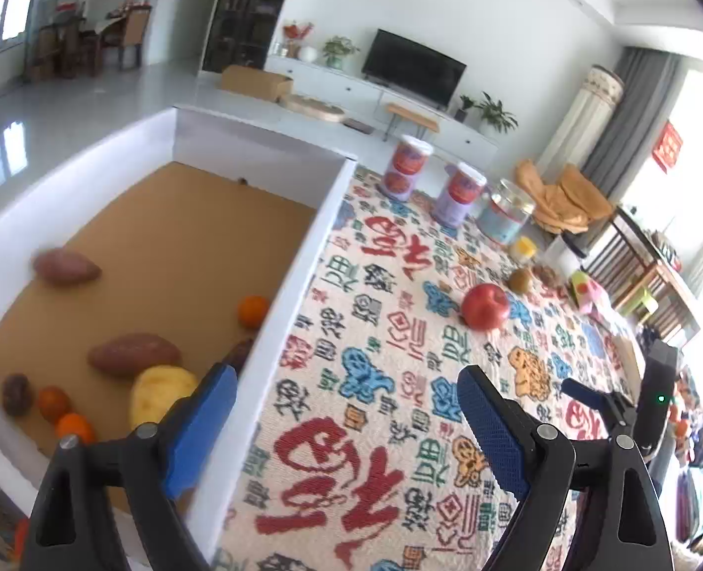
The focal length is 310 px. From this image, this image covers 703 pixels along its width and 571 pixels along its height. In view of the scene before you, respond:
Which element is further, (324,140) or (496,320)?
(324,140)

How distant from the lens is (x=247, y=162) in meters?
0.412

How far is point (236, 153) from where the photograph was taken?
40.4cm

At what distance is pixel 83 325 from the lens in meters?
0.208

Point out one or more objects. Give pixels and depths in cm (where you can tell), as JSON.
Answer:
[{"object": "kiwi", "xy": [521, 280], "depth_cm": 48.9}, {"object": "white box", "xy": [295, 273], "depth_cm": 22.1}, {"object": "yellow potato", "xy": [160, 394], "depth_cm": 16.5}, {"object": "red apple", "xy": [484, 306], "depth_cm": 36.8}, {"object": "dark fruit", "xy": [17, 393]}]

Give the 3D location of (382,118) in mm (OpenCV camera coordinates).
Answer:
(286, -1520, 2511)

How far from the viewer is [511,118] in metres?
2.272

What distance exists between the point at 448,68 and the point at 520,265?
2498 millimetres

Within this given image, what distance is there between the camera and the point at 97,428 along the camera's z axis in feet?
0.532

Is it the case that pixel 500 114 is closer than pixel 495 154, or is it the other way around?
pixel 500 114

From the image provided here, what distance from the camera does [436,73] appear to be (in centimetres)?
221.0

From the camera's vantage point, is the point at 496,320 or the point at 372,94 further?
the point at 372,94

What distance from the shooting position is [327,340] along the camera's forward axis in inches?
12.27

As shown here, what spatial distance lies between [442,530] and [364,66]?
120.72 inches

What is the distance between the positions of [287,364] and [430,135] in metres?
2.760

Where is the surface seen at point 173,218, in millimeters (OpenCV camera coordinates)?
(-225, -84, 339)

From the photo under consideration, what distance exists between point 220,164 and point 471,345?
17.60 inches

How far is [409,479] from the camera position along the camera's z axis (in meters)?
0.236
